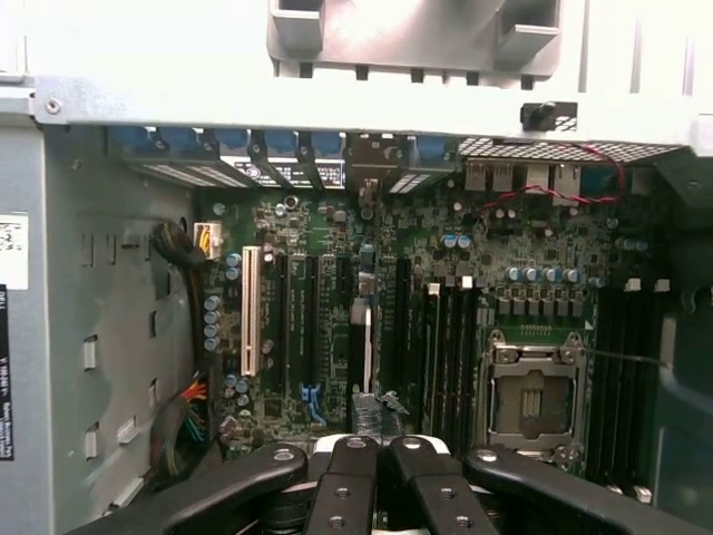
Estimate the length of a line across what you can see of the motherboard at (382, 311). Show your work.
Actual span: about 27.3 cm
Edges: (205, 303), (599, 321)
Apparent span = sqrt((599 - 205)^2 + (321 - 303)^2) = 394 px
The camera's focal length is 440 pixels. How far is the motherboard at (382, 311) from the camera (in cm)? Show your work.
Depth = focal length * actual span / apparent span = 440 * 27.3 / 394 = 30.5 cm
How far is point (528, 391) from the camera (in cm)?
30.8
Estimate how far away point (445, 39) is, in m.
0.308
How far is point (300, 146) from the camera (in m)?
0.186
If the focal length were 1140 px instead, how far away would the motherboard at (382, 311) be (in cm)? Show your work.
Depth = focal length * actual span / apparent span = 1140 * 27.3 / 394 = 79.0 cm
